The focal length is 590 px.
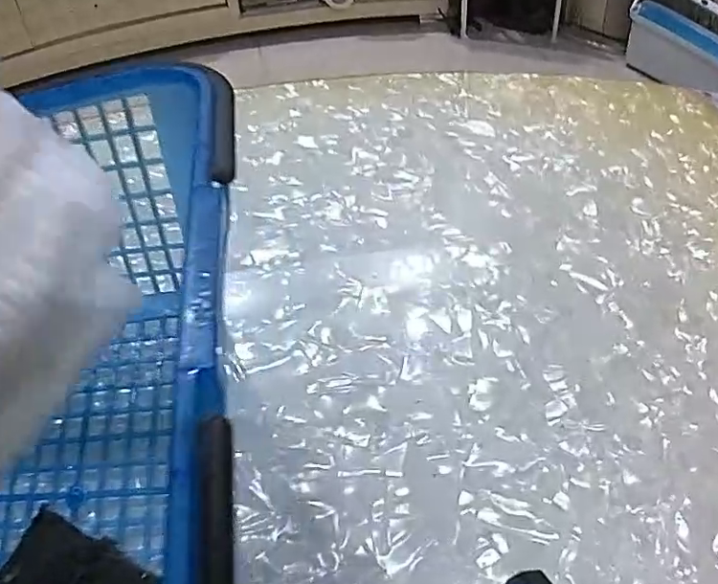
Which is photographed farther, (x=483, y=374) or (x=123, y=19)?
(x=123, y=19)

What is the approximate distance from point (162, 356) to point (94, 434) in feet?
0.17

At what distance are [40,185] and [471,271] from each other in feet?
0.81

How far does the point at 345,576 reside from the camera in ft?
0.70

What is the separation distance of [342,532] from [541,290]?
0.577 feet

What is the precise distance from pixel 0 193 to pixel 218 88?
0.11m

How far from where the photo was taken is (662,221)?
372 millimetres

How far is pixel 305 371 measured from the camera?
28.0 cm

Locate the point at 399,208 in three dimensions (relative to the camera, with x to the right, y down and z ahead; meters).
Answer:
(0.026, -0.052, 0.365)

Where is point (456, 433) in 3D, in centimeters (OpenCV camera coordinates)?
(4.5, 6.2, 25.9)

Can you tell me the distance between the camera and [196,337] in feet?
0.42

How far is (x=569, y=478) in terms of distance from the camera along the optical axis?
9.64 inches

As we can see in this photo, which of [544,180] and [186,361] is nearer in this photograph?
[186,361]

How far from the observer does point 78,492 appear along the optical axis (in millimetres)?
228

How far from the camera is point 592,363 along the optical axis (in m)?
0.29

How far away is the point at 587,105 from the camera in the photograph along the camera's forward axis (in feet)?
1.55

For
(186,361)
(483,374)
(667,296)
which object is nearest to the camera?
(186,361)

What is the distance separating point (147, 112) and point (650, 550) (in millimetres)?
292

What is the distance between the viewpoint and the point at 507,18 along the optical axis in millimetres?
1591

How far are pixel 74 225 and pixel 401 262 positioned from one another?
22.3 centimetres

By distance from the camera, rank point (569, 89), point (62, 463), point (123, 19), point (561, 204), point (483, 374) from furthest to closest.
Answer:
point (123, 19), point (569, 89), point (561, 204), point (483, 374), point (62, 463)

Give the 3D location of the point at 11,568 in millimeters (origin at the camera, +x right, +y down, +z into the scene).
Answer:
(-141, 110, 190)

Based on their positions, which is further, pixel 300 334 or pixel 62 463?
pixel 300 334
